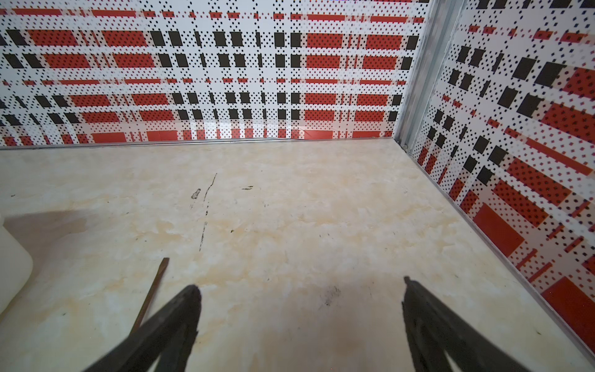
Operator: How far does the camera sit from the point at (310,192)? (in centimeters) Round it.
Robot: Approximately 33 cm
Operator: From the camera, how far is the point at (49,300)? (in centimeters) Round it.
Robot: Approximately 20 cm
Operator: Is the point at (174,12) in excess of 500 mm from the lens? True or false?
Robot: False
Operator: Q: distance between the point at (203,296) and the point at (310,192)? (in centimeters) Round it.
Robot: Approximately 19 cm
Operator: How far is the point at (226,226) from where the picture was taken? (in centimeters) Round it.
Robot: Approximately 28 cm
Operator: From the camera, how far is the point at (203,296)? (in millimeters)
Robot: Approximately 206 mm
